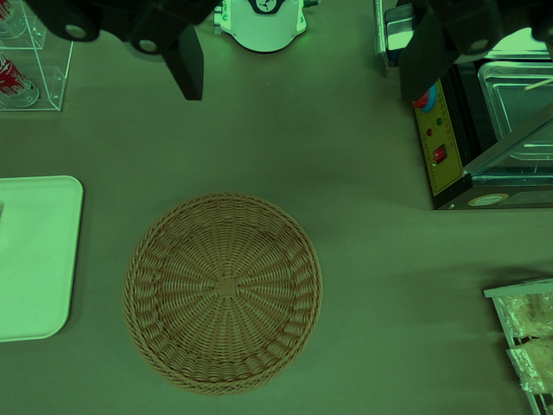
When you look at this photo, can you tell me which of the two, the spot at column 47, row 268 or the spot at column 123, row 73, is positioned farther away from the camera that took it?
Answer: spot at column 123, row 73
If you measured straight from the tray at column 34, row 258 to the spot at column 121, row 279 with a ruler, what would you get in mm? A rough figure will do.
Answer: 145
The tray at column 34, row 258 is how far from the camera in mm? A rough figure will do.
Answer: 541
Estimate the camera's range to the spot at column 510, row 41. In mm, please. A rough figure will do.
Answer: 605
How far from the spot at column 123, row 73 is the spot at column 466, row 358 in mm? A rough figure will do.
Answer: 812
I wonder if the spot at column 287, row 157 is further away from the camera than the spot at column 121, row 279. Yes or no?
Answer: Yes.
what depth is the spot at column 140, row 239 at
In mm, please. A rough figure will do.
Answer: 510
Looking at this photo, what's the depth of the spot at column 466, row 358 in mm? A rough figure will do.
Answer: 536
